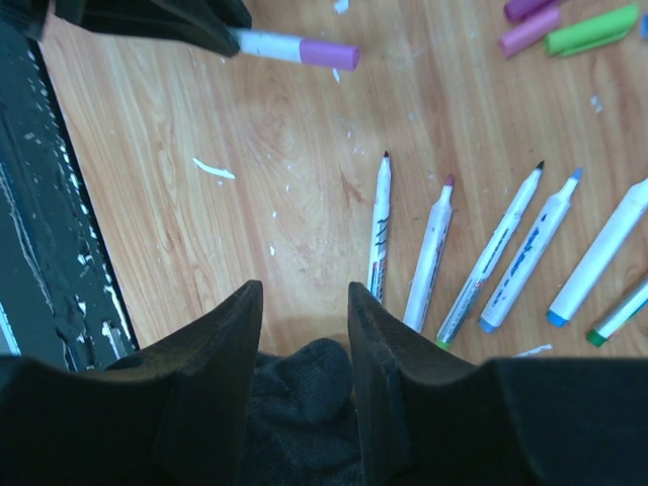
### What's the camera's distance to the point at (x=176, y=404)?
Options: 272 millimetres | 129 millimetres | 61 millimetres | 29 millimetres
61 millimetres

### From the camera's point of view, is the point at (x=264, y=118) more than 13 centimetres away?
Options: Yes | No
Yes

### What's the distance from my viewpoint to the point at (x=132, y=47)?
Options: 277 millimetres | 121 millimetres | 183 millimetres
277 millimetres

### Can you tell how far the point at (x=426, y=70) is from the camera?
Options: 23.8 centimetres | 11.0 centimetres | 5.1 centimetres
23.8 centimetres

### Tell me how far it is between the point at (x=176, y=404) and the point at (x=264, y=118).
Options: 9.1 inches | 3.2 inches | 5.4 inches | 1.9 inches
9.1 inches

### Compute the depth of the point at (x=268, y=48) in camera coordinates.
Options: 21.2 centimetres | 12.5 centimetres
21.2 centimetres

